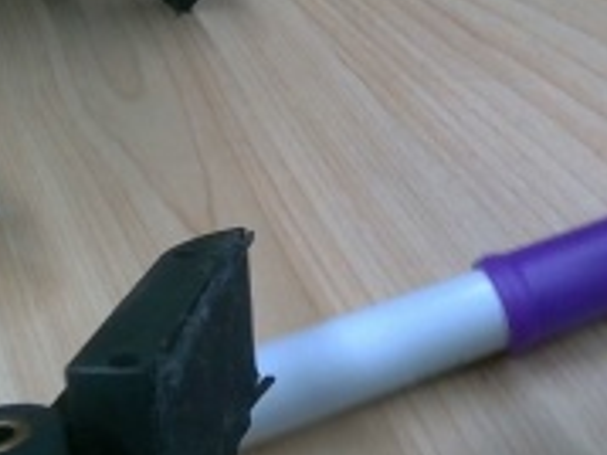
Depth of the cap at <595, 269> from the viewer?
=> 11.9cm.
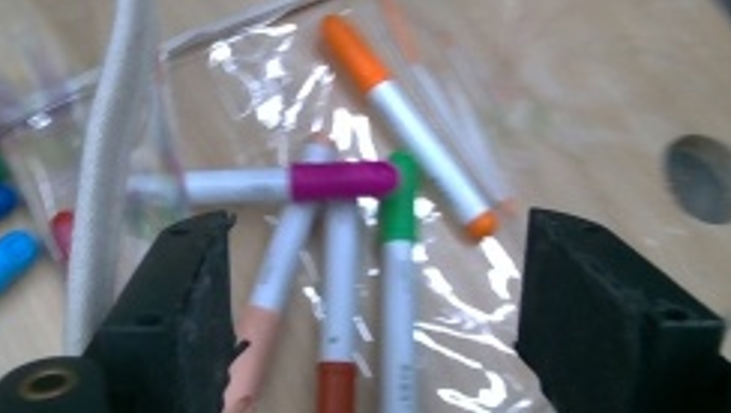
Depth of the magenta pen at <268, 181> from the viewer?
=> 29.0cm.
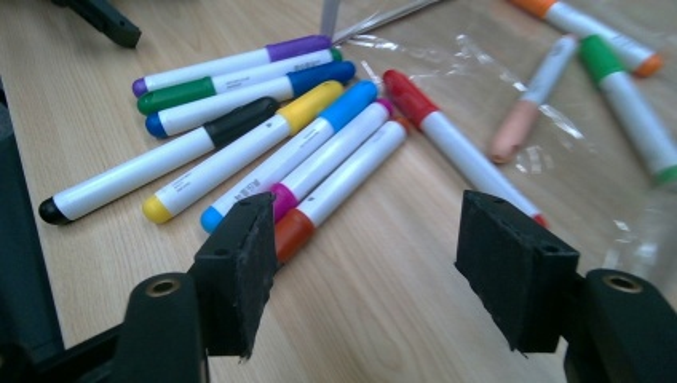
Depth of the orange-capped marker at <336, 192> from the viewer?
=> 18.0cm.
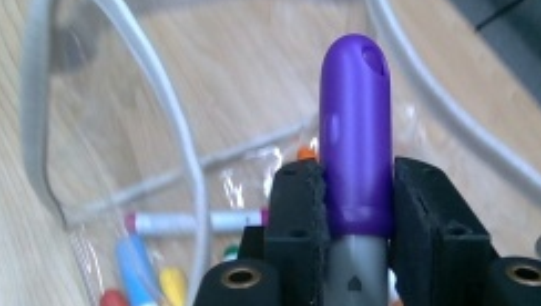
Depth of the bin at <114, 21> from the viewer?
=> 15.7cm.
